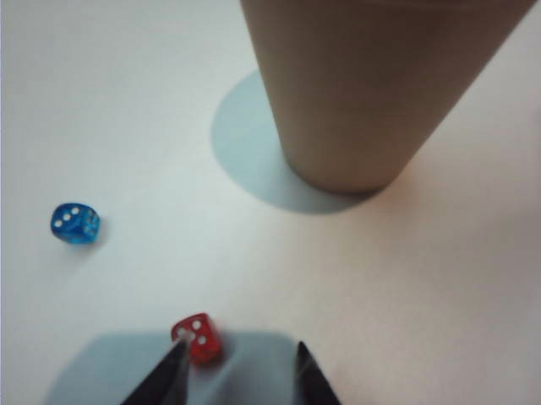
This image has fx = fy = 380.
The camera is 5.2 inches above the table.
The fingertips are 1.2 inches off the table.
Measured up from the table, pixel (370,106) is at 2.4 inches.
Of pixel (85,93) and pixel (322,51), pixel (322,51) is higher.
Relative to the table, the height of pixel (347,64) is 2.9 inches.
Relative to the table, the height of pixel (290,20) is 3.1 inches.
